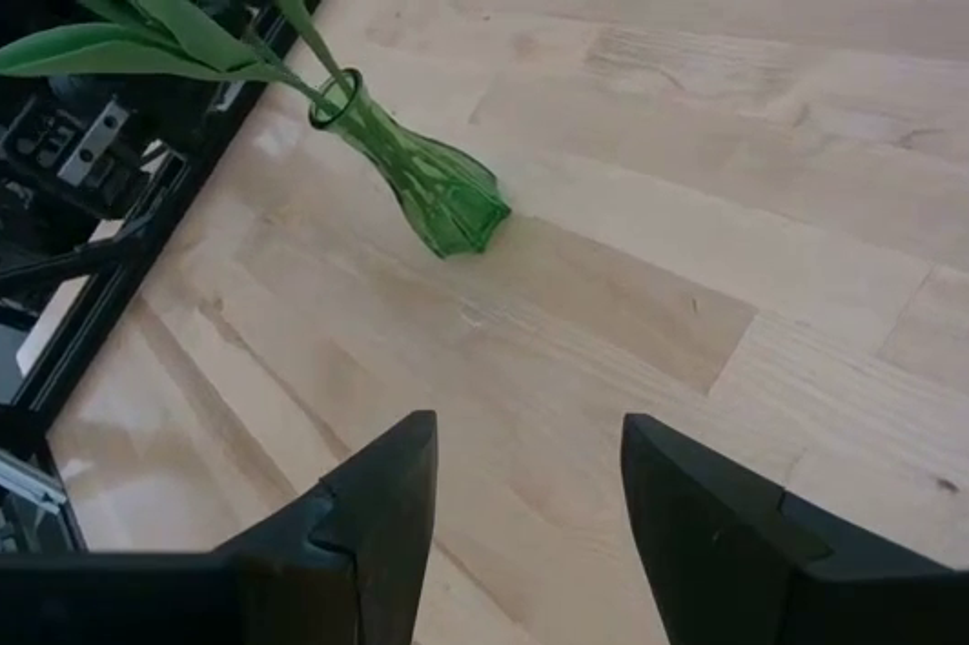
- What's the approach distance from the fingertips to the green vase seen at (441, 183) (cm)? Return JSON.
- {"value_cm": 24.9}
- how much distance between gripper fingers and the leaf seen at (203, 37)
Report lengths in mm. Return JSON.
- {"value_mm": 245}
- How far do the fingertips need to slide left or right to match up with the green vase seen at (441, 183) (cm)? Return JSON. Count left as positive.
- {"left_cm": 3.1}
